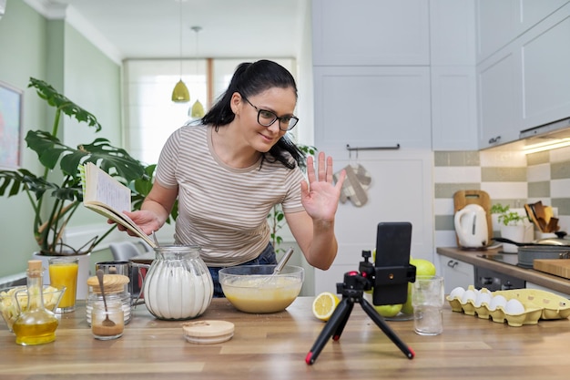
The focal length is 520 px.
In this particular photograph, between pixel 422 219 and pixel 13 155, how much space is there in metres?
3.16

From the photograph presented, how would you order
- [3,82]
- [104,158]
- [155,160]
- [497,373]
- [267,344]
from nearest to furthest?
[497,373], [267,344], [104,158], [3,82], [155,160]

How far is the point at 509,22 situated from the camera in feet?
9.96

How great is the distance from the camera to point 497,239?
297 cm

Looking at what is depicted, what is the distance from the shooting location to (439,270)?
3420mm

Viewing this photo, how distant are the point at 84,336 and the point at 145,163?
526 cm

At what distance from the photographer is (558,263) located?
7.25 ft

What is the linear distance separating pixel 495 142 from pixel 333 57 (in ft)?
3.83

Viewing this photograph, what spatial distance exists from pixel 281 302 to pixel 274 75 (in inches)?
26.8

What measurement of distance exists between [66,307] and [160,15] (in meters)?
4.22

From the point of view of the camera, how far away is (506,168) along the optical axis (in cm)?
356

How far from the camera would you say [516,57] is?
295cm

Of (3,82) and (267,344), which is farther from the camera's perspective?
(3,82)

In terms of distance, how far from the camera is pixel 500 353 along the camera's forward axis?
101 cm

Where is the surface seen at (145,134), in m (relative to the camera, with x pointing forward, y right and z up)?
(6.39, -1.71, 0.68)

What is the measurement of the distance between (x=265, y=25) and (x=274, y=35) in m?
0.36

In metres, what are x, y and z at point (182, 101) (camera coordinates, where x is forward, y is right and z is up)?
(5.07, -1.00, 0.86)

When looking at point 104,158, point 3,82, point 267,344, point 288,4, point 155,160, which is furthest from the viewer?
point 155,160

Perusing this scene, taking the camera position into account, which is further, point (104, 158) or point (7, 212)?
point (7, 212)

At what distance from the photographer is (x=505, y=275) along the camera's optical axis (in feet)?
8.38

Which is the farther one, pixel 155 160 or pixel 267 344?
pixel 155 160

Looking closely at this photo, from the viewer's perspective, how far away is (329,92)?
3.46m

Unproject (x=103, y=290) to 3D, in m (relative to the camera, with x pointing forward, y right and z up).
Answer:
(1.14, -0.40, -0.22)
